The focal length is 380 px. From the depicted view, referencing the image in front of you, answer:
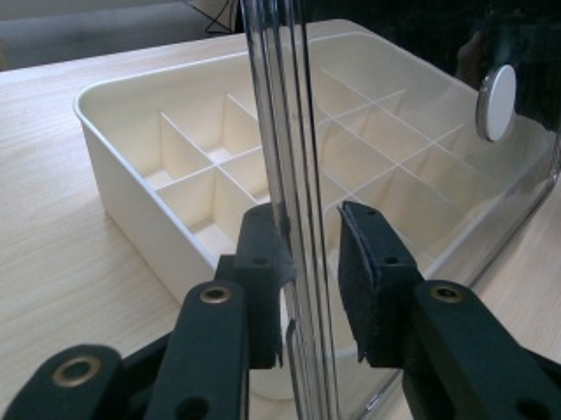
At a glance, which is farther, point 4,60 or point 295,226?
point 4,60

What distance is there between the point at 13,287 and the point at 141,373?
184mm

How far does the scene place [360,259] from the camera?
0.085 metres

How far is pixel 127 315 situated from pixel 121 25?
2.020 m

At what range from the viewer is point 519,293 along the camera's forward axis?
28.6 centimetres

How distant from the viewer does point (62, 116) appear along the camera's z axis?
304 mm

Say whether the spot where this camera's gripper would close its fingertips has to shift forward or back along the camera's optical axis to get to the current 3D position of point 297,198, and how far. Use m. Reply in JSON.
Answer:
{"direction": "back", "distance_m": 0.031}

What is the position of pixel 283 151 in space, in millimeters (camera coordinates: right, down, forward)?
(1, -12, 80)

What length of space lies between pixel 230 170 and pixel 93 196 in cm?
9.7

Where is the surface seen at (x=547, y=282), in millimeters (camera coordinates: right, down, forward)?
(211, 57, 301)

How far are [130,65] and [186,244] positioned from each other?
0.294m

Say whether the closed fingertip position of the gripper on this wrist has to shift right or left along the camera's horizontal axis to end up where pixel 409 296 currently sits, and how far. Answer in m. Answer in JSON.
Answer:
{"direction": "right", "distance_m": 0.018}

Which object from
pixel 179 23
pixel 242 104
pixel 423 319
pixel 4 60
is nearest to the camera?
pixel 423 319

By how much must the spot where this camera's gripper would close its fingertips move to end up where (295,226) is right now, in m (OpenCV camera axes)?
(-0.004, -0.004, -0.030)

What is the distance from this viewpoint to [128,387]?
0.062 meters

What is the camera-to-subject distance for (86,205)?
0.250 meters

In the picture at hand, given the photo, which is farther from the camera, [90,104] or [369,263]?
[90,104]

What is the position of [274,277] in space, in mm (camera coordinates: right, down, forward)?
(-1, 14, 80)

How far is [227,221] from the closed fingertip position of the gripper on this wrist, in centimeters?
14.1

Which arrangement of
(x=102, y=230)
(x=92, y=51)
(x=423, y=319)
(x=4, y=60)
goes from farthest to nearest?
(x=92, y=51), (x=4, y=60), (x=102, y=230), (x=423, y=319)

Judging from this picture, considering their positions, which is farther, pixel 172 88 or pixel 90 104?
pixel 172 88

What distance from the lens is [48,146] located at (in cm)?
27.8

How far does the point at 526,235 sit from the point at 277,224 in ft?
1.097

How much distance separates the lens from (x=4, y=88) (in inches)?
12.29

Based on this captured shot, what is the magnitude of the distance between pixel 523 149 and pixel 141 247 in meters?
0.257

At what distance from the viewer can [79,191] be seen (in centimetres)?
25.6

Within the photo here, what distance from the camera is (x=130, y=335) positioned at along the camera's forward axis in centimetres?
20.0
